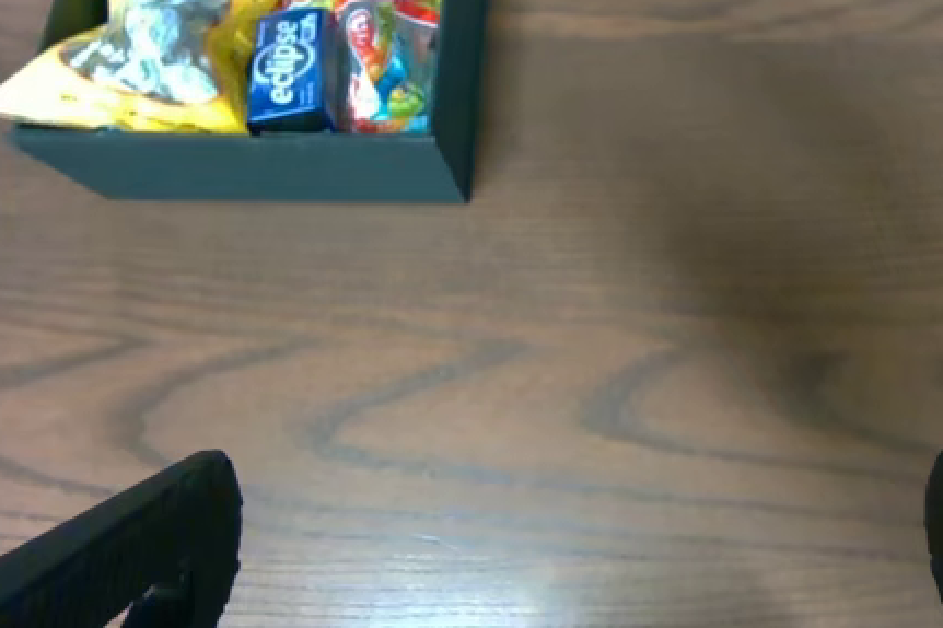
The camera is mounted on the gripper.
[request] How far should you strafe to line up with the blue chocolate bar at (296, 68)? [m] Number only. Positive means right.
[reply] -0.137
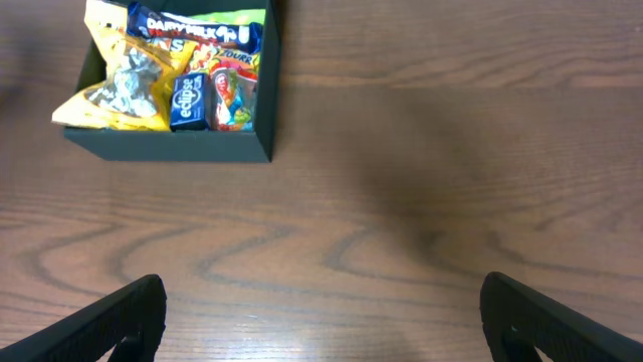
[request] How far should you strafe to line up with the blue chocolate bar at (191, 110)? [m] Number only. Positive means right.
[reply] -0.135
